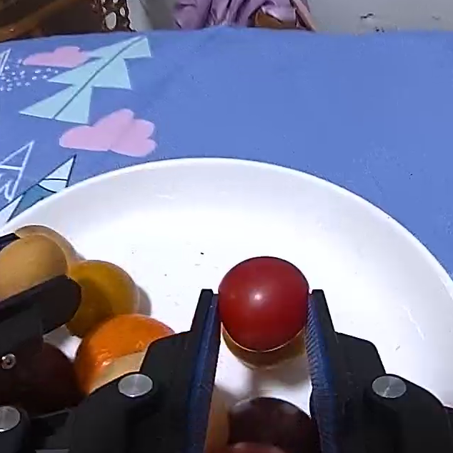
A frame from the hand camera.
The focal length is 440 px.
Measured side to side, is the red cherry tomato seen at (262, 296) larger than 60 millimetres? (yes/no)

No

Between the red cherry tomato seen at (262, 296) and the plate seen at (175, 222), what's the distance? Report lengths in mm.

129 millimetres

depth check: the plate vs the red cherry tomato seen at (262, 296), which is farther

The plate

